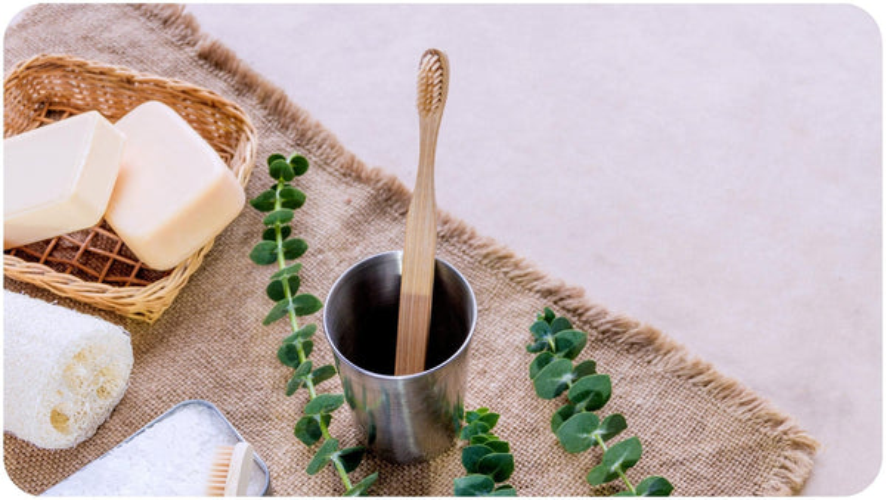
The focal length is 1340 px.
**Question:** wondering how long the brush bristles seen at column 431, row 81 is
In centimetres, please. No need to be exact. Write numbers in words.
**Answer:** Three centimetres.

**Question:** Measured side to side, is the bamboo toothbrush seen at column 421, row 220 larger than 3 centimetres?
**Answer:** Nope.

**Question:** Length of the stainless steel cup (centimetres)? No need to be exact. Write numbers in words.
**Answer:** Ten centimetres.

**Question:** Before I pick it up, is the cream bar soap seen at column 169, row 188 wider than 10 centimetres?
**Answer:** Nope.

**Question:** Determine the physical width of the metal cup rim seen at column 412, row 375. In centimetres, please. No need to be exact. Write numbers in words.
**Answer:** Seven centimetres.

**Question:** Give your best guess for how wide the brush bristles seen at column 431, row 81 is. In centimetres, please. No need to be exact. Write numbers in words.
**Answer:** One centimetre.

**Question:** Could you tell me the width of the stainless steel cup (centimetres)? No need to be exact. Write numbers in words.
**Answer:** Six centimetres.

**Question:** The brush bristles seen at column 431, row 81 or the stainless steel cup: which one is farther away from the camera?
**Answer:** The stainless steel cup.

